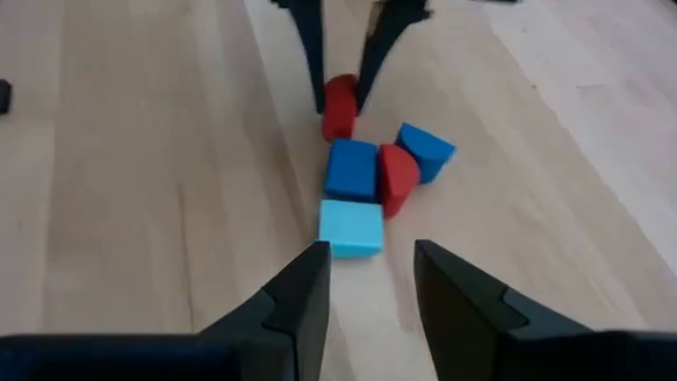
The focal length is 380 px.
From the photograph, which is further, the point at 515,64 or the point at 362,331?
the point at 515,64

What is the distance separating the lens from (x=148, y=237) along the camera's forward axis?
210 millimetres

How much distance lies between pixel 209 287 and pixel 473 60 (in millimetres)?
295

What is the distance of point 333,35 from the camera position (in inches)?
12.98

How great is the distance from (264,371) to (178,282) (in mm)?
174

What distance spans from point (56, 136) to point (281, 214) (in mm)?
149

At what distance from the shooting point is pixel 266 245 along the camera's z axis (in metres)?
0.22

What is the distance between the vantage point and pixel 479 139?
0.29 metres

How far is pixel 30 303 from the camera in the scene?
0.18 m

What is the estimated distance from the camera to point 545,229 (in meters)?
0.26

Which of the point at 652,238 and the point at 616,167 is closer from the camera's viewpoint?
the point at 652,238

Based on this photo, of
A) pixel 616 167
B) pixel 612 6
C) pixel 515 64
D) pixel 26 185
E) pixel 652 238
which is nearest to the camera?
pixel 26 185

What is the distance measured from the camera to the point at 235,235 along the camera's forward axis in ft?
0.72

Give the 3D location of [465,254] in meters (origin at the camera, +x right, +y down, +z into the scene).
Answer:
(0.080, 0.041, 0.239)

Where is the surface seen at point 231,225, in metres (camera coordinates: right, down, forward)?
(-0.063, 0.021, 0.222)

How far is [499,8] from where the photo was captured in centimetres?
40.2

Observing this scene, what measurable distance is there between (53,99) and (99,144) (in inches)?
1.99

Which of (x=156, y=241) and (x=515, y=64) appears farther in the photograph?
(x=515, y=64)

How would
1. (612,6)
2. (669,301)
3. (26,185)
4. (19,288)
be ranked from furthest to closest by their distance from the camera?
(612,6) > (669,301) > (26,185) > (19,288)

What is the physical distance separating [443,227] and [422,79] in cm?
13.8

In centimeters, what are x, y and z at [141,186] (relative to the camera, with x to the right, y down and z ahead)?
(-11.8, -0.2, 22.5)

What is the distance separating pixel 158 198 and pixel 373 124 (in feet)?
0.51

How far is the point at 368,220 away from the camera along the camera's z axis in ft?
0.72
